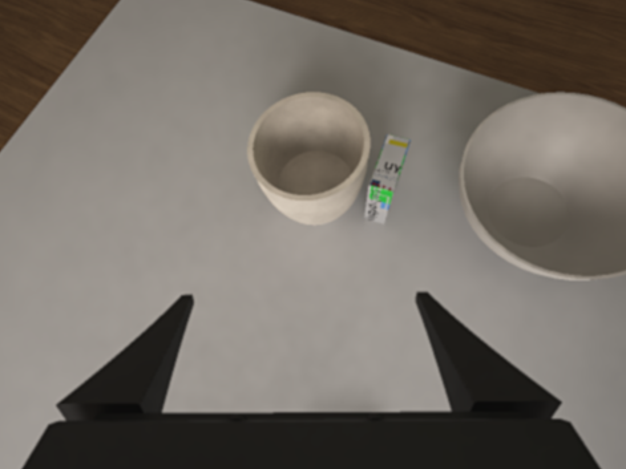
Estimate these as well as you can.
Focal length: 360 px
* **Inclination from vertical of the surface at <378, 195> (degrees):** 1°
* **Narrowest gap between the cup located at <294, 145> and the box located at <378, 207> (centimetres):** 0.7 cm
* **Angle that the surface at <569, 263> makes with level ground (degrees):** 52°
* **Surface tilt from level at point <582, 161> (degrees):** 50°
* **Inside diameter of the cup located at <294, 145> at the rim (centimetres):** 9.0 cm
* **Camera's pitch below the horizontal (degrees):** 71°
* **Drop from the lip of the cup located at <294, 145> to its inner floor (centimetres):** 7.1 cm
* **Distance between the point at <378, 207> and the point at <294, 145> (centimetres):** 10.8 cm
